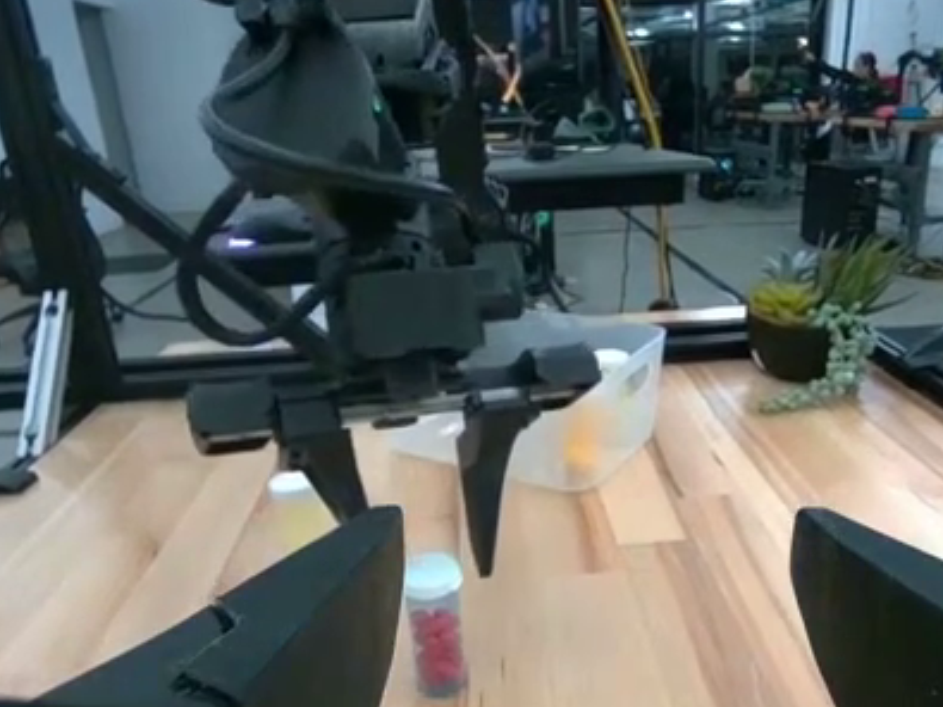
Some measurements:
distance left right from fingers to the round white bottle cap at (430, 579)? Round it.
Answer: left by 6 centimeters
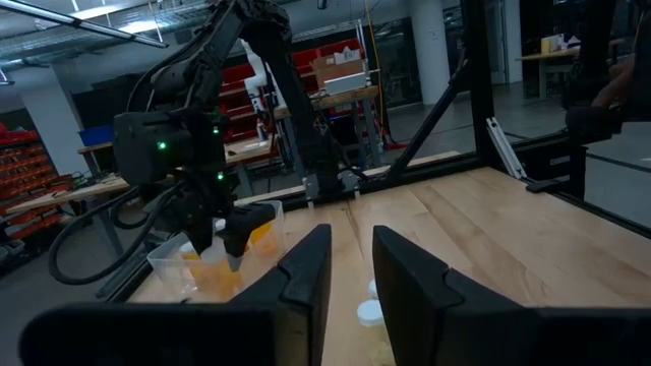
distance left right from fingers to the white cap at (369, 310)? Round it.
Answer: right by 3 centimeters
